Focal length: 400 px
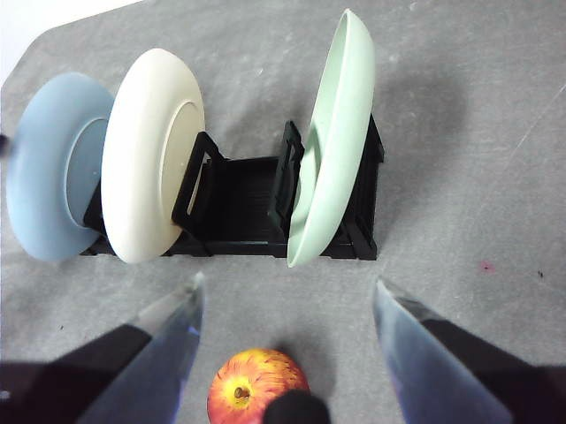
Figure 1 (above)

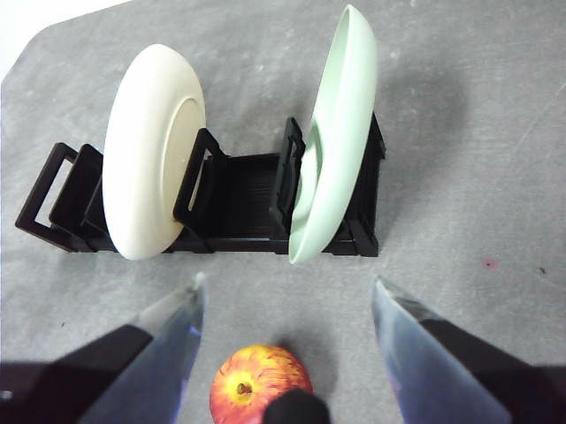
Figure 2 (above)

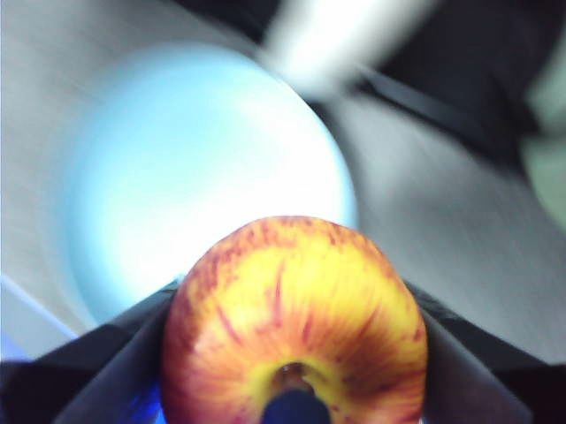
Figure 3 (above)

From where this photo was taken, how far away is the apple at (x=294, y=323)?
86 millimeters
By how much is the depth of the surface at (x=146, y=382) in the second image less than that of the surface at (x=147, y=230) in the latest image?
190 millimeters
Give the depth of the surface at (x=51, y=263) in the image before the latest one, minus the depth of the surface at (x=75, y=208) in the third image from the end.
110 millimeters
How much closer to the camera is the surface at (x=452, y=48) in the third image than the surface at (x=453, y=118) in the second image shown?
137 millimeters
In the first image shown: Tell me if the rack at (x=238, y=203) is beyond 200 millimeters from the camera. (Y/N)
Y
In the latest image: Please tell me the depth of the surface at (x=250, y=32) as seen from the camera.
280 millimeters
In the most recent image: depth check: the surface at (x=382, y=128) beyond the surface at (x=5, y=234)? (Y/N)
N
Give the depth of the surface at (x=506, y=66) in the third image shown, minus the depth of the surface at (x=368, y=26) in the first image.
-266 millimeters
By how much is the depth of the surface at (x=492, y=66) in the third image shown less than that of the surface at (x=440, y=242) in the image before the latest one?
92 millimeters
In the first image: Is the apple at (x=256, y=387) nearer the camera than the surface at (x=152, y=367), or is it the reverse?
the surface at (x=152, y=367)
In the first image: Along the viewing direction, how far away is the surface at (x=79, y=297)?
473 millimeters
